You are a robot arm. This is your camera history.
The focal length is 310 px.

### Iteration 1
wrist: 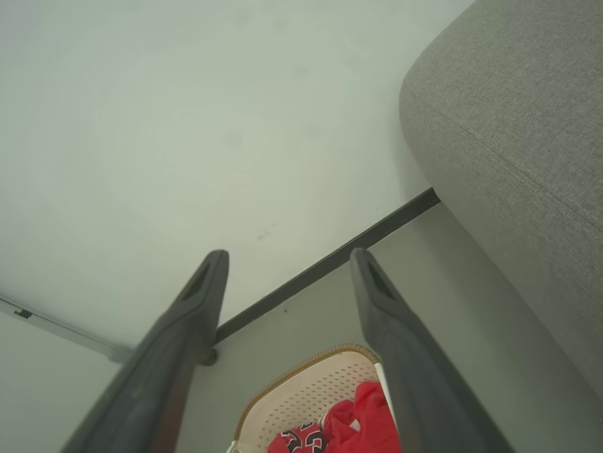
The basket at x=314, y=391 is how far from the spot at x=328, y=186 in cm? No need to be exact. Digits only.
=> 40
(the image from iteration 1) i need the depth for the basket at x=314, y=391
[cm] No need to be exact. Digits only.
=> 52
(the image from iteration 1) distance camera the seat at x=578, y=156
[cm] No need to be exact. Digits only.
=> 20

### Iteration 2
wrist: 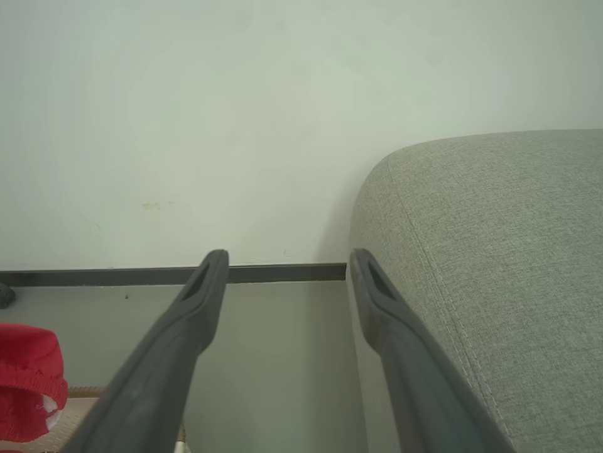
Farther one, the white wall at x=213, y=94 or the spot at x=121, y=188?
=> spot at x=121, y=188
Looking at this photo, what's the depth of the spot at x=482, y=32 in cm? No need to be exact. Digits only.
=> 38

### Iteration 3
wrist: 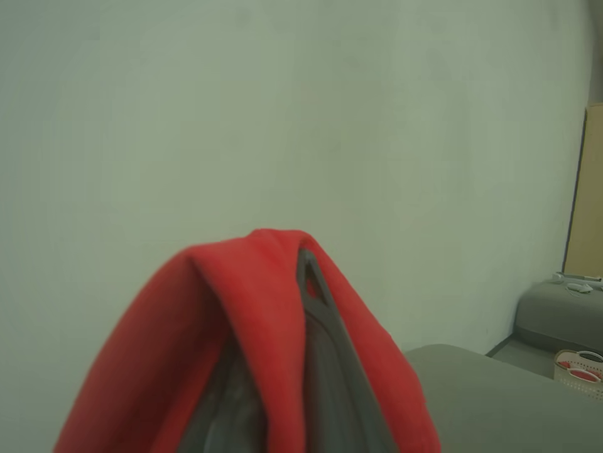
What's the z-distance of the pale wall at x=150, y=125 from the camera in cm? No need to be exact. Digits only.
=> 36
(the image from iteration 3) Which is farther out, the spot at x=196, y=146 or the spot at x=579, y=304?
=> spot at x=579, y=304
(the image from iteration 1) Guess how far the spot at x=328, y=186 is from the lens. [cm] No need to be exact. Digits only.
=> 65

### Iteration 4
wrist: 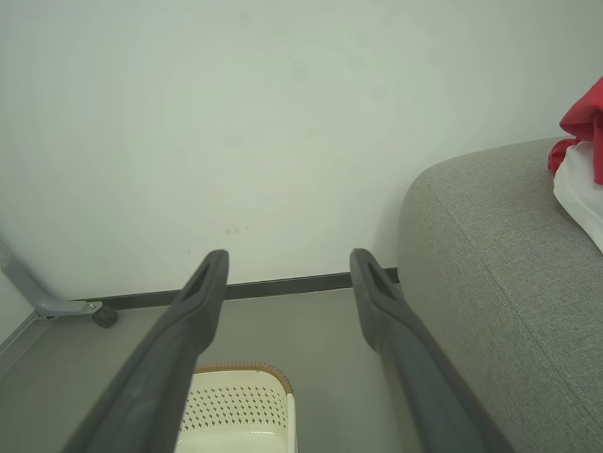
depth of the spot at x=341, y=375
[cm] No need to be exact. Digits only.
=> 57
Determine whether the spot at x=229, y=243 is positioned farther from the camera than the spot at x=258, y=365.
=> yes
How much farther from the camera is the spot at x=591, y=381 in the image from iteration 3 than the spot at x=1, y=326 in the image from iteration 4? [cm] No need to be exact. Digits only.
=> 24
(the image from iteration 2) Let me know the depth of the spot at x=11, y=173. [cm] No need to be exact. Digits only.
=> 54
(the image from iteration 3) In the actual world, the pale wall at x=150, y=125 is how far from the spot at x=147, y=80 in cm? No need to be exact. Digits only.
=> 5
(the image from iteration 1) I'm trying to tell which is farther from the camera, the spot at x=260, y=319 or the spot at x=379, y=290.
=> spot at x=260, y=319
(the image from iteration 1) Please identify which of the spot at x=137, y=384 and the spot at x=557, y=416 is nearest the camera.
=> spot at x=137, y=384
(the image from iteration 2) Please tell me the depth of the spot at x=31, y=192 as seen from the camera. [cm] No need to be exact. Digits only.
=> 56
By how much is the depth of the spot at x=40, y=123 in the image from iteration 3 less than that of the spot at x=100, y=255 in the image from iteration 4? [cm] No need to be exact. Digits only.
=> 49
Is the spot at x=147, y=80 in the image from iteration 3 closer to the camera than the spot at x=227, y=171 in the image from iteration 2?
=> yes
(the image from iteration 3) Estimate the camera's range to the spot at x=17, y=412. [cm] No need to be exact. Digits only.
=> 31
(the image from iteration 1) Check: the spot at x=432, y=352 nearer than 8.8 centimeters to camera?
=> yes
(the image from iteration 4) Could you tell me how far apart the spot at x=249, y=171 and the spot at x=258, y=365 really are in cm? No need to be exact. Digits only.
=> 37
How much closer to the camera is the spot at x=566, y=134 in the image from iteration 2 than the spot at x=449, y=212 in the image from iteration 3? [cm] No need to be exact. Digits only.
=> 44
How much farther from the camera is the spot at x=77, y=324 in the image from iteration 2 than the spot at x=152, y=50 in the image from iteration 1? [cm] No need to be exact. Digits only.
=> 13
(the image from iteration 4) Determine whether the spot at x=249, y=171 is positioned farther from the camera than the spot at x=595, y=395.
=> yes
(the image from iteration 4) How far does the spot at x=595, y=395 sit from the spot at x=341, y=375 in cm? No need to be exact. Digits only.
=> 44
